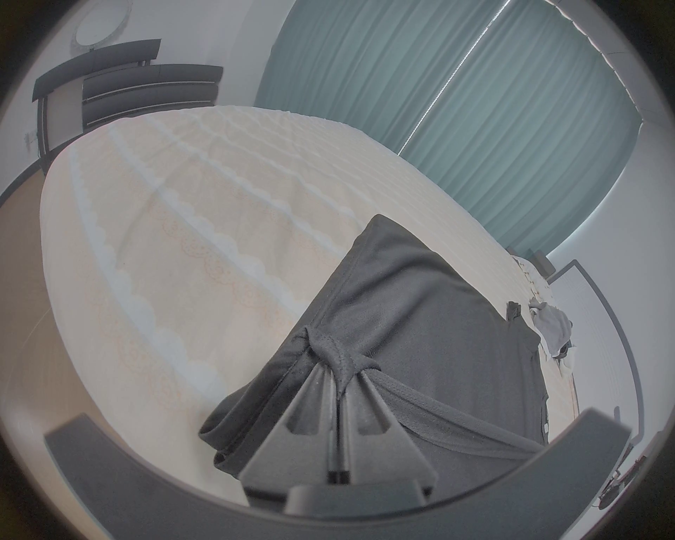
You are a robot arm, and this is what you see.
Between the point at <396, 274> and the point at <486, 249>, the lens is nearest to the point at <396, 274>.
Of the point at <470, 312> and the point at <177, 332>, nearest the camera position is the point at <177, 332>.
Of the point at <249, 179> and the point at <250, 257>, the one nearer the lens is the point at <250, 257>.
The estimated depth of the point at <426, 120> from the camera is 105.9 centimeters.
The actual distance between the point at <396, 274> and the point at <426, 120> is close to 156.9 centimeters.
